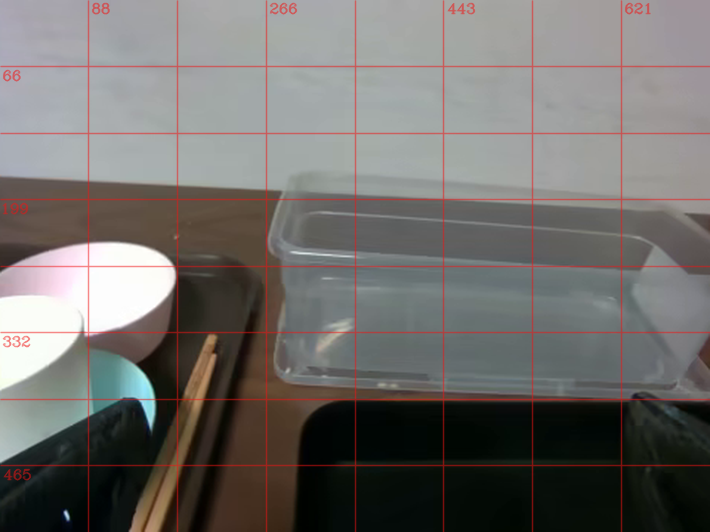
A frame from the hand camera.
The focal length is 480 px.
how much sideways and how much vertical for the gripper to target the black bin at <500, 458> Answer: right: 73 mm / down: 152 mm
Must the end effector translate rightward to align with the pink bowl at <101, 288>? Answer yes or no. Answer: no
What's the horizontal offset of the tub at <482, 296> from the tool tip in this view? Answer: right: 67 mm
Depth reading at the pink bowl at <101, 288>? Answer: 366 mm
